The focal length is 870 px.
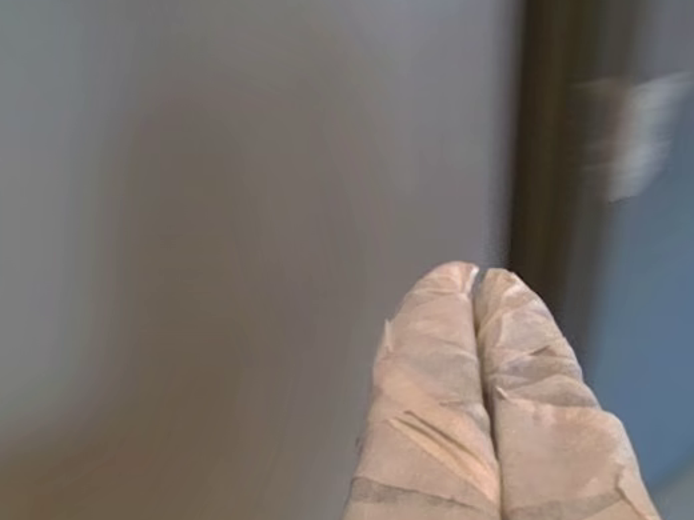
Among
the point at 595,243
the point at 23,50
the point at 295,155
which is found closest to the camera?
the point at 23,50

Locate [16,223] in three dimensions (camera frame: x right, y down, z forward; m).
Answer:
(-0.172, -0.018, 0.469)

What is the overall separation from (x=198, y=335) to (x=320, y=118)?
6.57 inches

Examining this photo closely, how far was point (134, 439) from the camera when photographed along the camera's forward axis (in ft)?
2.019

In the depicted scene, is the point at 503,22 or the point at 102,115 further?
the point at 503,22

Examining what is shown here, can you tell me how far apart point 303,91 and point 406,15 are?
79 mm

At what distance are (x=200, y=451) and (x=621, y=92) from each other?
1.319ft

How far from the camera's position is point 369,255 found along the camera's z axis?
65.1cm

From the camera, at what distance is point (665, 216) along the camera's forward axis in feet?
2.320

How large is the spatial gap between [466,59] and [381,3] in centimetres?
9.1

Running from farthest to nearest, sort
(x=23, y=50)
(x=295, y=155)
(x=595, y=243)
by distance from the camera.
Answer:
(x=595, y=243) > (x=295, y=155) > (x=23, y=50)

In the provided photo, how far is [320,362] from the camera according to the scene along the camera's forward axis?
2.257 ft

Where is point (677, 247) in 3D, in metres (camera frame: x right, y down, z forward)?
(0.283, -0.011, 0.749)

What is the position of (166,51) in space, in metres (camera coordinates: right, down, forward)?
(-0.092, -0.105, 0.465)

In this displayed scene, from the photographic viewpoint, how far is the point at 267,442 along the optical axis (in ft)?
2.323

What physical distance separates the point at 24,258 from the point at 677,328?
24.53 inches

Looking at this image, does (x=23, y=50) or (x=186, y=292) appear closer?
(x=23, y=50)

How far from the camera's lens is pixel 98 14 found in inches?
17.05

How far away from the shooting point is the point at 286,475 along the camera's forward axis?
2.469ft

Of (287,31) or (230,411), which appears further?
(230,411)

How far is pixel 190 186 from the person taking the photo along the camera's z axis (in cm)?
52.1

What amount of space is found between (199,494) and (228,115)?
32.9cm

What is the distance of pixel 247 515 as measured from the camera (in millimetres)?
752
